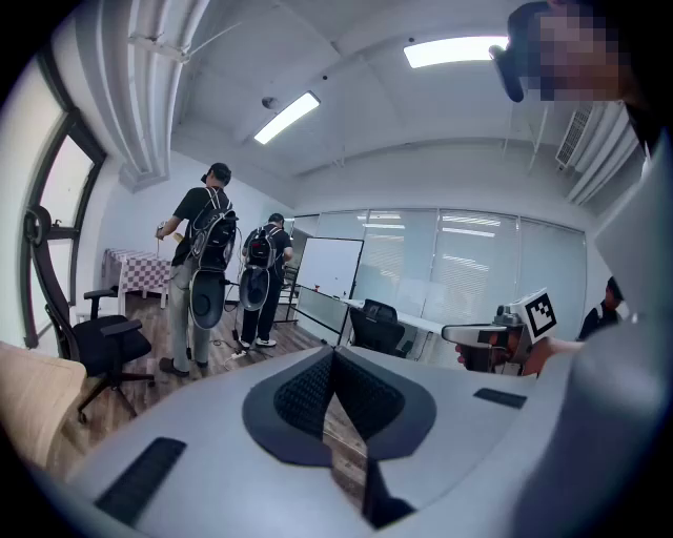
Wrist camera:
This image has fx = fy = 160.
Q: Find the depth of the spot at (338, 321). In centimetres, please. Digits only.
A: 235.4
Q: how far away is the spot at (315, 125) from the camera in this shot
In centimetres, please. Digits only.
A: 216.0
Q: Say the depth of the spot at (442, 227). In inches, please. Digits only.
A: 71.8
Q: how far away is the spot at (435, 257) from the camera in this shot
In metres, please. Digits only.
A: 1.822
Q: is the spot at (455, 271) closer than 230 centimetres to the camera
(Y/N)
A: Y.
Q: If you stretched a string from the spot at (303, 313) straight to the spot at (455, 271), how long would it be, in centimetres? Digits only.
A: 241.6
